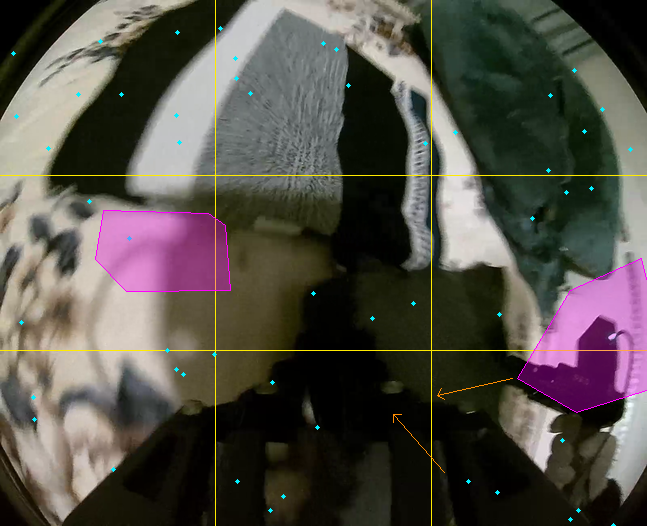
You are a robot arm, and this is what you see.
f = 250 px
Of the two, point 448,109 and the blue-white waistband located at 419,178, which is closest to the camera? blue-white waistband located at 419,178
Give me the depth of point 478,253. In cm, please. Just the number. 27.6
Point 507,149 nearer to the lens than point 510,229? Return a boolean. true
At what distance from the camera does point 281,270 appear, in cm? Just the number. 16.3
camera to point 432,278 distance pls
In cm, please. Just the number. 20.3
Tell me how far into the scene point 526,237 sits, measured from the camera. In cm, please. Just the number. 32.9
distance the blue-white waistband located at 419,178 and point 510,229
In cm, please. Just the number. 26.5
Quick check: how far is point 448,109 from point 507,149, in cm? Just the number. 11.6
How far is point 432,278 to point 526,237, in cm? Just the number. 29.9
